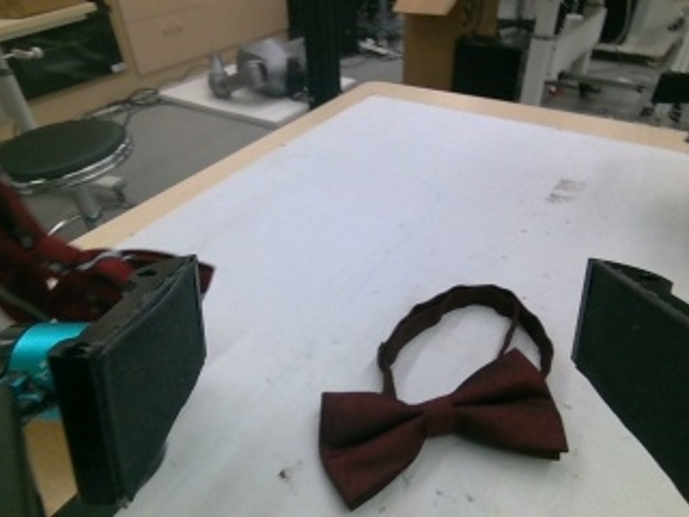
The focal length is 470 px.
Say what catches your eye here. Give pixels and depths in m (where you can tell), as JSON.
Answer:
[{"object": "white table cover", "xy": [403, 203], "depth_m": 0.422}, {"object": "bow tie", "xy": [444, 421]}]

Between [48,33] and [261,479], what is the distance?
8.667ft

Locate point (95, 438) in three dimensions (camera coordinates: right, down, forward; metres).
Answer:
(-0.035, 0.025, 0.064)

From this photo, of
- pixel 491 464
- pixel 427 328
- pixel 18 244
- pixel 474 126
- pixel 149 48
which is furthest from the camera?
pixel 149 48

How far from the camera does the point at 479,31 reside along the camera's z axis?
86.61 inches

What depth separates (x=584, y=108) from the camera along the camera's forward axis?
217.3 centimetres

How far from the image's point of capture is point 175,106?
2.514 metres

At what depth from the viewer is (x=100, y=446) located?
0.065 meters

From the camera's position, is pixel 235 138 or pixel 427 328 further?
pixel 235 138

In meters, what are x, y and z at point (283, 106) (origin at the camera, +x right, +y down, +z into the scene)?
(-0.306, -0.754, 2.320)

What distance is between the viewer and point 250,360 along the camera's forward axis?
0.285m

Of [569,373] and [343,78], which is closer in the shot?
[569,373]

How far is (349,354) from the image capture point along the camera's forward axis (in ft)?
0.941

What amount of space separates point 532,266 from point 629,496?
169 mm

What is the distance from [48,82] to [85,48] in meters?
0.265

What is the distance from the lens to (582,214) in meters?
0.400

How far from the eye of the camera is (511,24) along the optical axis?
10.826 feet

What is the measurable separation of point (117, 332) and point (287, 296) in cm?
26.4
